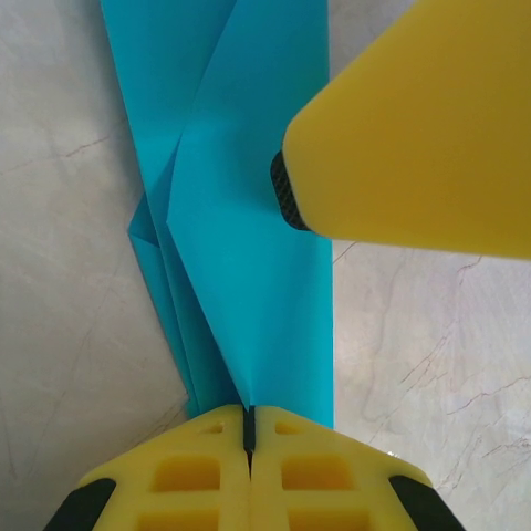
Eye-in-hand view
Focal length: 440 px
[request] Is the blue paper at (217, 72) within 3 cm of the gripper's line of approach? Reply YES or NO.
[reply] NO
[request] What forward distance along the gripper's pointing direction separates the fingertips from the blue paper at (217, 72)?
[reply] 3.5 cm along the approach axis.
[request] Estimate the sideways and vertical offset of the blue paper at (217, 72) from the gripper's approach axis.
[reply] The gripper should go 0.7 cm to the left and 6.9 cm up.
